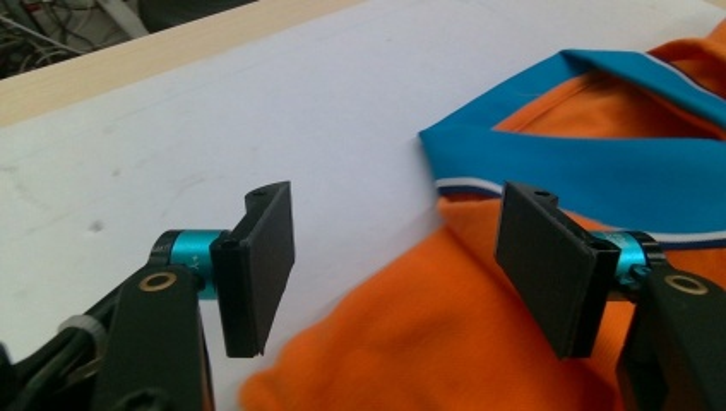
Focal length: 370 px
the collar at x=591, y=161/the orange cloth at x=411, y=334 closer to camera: The orange cloth.
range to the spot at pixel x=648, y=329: 0.07 m.
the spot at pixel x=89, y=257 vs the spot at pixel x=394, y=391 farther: The spot at pixel x=89, y=257.
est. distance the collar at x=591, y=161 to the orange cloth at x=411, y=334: 0.12 m.
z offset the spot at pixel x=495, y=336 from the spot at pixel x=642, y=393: 0.07 m.
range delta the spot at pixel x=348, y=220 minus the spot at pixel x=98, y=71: -0.07 m.
